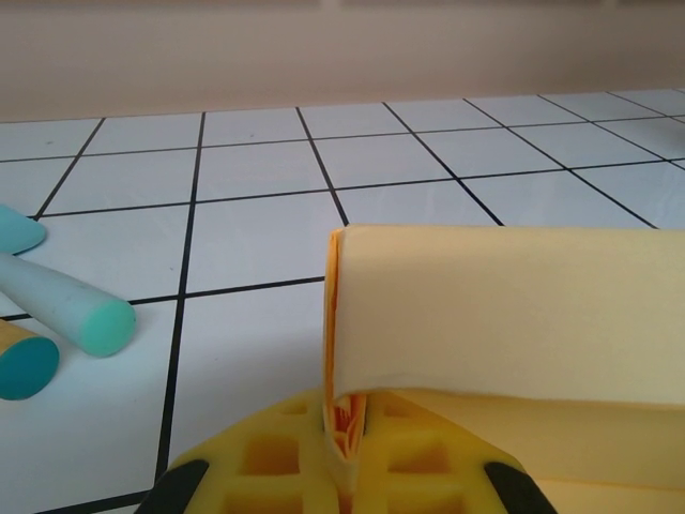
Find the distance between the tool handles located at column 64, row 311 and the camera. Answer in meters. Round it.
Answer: 0.17
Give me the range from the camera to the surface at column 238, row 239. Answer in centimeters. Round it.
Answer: 26
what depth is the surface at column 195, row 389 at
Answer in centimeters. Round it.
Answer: 17
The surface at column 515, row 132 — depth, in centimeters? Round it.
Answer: 42
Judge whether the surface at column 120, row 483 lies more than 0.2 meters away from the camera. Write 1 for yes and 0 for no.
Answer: 0
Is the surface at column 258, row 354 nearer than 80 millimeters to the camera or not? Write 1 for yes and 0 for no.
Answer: 0
